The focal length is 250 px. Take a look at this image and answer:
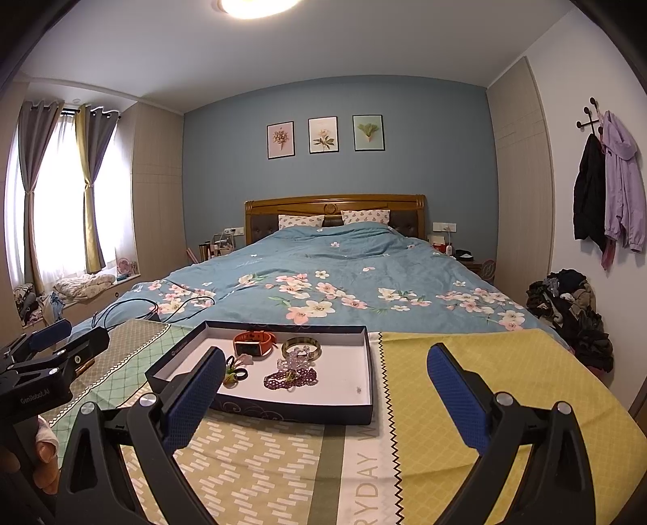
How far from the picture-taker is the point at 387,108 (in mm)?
2029

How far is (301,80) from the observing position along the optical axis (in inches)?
81.10

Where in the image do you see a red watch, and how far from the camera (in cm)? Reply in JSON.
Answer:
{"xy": [254, 343], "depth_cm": 36.7}

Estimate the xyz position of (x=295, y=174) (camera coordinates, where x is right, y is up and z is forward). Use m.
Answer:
(-0.303, 1.081, 2.372)

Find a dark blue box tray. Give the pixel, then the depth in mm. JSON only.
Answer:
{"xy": [290, 411], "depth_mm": 237}

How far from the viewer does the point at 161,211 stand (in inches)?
90.95

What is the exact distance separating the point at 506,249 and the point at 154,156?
388.4cm

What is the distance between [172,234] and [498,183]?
12.204ft

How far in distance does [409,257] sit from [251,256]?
1.013m

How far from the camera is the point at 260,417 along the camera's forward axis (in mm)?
247

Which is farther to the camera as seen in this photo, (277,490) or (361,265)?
(361,265)

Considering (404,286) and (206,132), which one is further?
(206,132)

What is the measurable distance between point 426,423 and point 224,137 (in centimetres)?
308.9

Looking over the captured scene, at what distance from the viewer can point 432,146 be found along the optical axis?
6.772 feet

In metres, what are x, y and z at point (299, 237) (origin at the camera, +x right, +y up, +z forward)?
(-0.217, 0.361, 2.084)

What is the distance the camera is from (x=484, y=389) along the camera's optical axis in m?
0.069

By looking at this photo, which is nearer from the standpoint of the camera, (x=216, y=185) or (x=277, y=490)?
(x=277, y=490)

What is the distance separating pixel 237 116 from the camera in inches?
89.66

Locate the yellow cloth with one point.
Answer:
(485, 376)

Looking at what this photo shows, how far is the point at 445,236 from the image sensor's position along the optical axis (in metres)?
2.293

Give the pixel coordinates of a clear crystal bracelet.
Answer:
(293, 362)
